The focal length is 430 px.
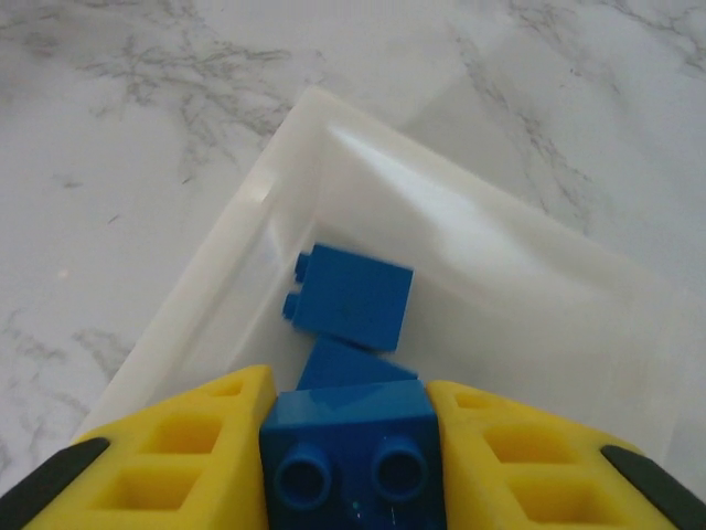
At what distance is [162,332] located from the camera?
0.105 metres

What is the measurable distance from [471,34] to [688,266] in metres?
0.162

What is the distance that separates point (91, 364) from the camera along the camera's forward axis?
0.571ft

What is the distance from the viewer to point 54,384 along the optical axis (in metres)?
0.171

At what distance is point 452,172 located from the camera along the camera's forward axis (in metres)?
0.122

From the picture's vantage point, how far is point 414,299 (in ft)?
0.630

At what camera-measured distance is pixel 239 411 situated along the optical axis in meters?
0.074

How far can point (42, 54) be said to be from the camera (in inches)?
7.95

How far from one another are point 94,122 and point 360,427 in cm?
19.5

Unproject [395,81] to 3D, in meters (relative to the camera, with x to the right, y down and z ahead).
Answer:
(0.022, -0.092, 0.218)

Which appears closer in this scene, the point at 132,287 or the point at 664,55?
the point at 132,287

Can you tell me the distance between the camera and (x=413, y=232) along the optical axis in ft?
0.491

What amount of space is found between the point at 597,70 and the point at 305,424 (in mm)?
251

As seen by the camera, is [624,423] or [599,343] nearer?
[624,423]

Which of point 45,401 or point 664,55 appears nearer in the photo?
point 45,401

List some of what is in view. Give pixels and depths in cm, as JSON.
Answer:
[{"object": "held blue brick", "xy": [353, 469], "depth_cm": 7.5}]

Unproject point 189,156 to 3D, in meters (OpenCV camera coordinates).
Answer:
(-0.075, -0.049, 0.198)

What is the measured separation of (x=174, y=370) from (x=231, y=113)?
140mm
